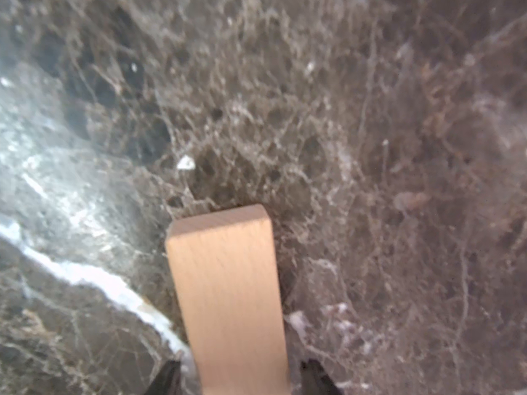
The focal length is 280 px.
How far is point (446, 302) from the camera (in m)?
0.11
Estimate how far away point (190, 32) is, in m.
0.07
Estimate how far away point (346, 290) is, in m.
0.10
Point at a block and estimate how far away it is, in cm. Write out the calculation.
Pixel: (241, 377)
Edge pixels: (191, 347), (283, 329)
Size in the image = sqrt((283 - 191)^2 + (347 - 329)^2) = 94 px
Physical size ≈ 2.6 cm
Distance = focal length * physical size / size in the image = 280 * 2.6 / 94 = 7.7 cm
